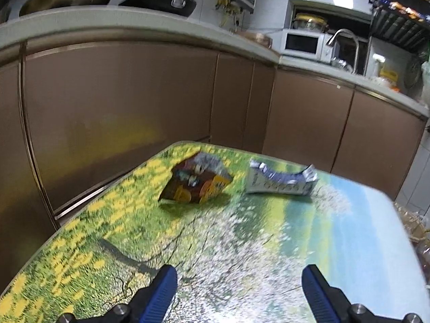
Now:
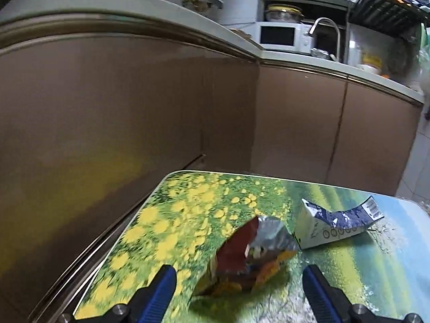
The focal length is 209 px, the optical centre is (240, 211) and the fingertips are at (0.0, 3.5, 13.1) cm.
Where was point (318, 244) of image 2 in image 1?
[257, 190]
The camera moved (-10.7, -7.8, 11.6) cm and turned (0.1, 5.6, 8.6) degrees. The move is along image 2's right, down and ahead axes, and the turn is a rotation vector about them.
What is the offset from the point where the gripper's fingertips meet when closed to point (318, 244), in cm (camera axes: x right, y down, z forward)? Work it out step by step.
In image 1: (257, 190)
Lens distortion: small
Corrected for the turn = (257, 190) rotated by (-0.1, -5.6, -8.6) degrees = (233, 190)
Shift in x = 233 − 318 = -85 px
Pixels from centre = 233 − 240 = -7 px
Depth = (focal length × move right − pixels from centre × move ahead) / shift = (209 × (-10.7) − (-7) × 11.6) / (-85) = (-2236.3 − (-81.2)) / (-85) = -2155.1 / (-85) = 25.4 cm
Right of the camera ≈ 10.1 cm
Down from the camera ≈ 4.2 cm
Offset = (right, down, depth) − fingertips = (10.1, 4.2, 25.4) − (0.0, 3.5, 13.1) = (10.1, 0.7, 12.3) cm
Between the fingers? no
